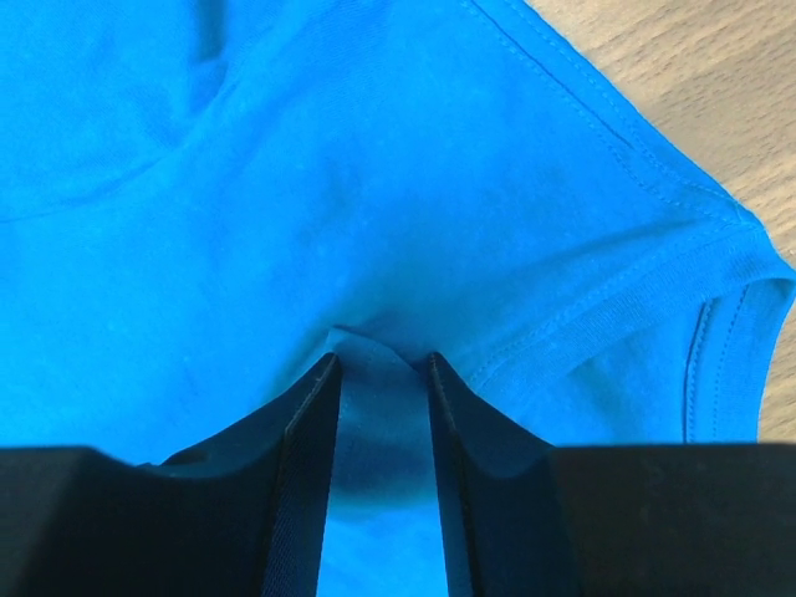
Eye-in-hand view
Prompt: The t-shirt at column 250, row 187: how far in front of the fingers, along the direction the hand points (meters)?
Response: ~0.034 m

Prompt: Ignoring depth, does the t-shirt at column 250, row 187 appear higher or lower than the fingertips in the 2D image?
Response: higher

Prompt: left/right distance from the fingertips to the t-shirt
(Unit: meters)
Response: left: 0.037 m

